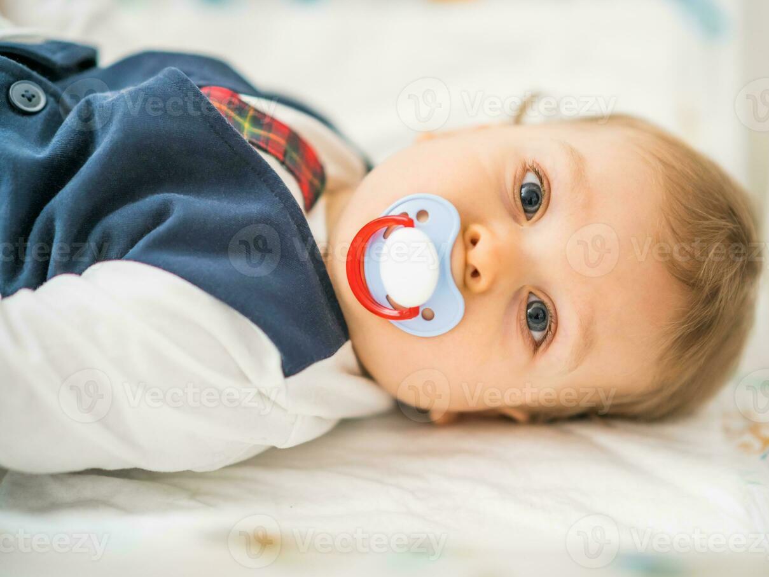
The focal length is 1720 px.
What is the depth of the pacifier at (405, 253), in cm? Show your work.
Opposite edges: (417, 194), (417, 336)
Actual size ≈ 4.8 cm
Size in pixels = 336 - 194 = 142 px
Distance = focal length · actual size / size in pixels = 1720 · 4.8 / 142 = 58.1 cm
